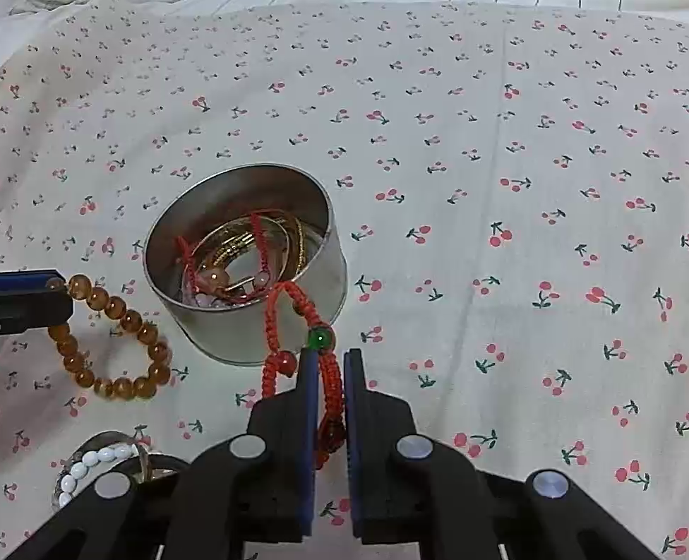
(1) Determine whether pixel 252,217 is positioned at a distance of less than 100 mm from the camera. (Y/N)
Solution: N
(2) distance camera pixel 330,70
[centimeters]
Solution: About 36.4 cm
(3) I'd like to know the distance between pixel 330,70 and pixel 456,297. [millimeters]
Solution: About 260 mm
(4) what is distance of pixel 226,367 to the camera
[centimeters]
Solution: About 21.4 cm
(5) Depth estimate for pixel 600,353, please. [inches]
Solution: About 6.7 in
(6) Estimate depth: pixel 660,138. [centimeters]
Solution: About 23.9 cm
